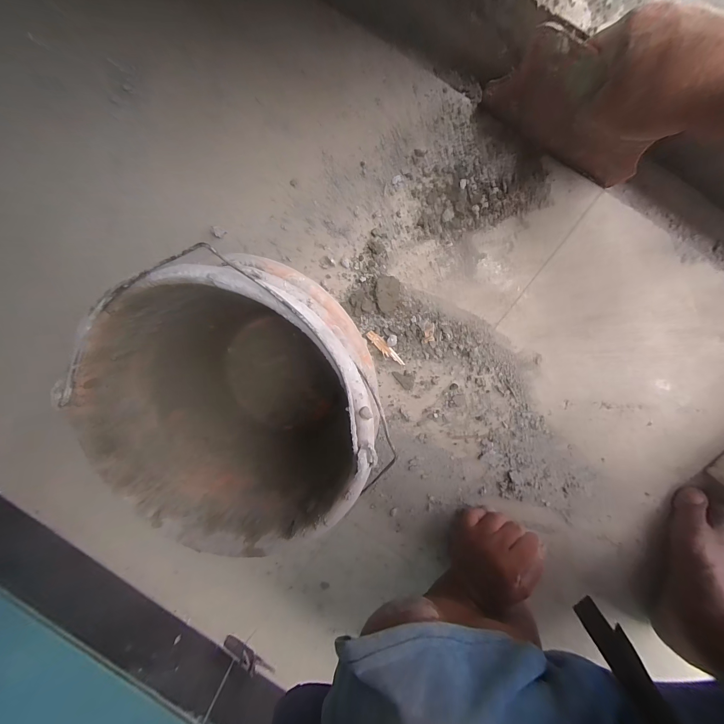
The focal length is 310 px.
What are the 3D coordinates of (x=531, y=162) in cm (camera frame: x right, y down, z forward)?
(19.1, -22.5, 34.7)

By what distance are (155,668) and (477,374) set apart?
73.3 cm

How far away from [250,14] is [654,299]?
58.9 cm

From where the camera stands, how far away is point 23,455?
1.856ft

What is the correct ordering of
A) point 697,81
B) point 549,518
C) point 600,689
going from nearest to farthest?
point 697,81
point 600,689
point 549,518

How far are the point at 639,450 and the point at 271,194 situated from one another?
0.582 meters

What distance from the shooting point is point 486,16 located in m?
0.289

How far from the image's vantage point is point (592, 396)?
1.313 feet

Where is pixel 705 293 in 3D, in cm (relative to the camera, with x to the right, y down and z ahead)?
(39.6, -7.9, 35.5)

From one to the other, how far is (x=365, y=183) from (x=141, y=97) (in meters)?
0.315

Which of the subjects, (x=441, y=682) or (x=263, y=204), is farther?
(x=263, y=204)

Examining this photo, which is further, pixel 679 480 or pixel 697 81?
pixel 679 480

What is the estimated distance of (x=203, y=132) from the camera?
402 millimetres

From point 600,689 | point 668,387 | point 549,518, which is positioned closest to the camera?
point 600,689

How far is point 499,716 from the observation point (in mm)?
181

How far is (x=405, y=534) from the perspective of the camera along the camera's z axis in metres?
0.482

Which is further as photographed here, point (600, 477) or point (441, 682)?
point (600, 477)

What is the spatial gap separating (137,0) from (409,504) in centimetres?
78.5

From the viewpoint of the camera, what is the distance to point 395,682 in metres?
0.185

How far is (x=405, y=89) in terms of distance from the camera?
35.3 cm

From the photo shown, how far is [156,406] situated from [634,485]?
0.590m

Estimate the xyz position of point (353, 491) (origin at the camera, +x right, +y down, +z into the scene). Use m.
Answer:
(-0.007, 0.101, 0.241)

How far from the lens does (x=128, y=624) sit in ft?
1.796
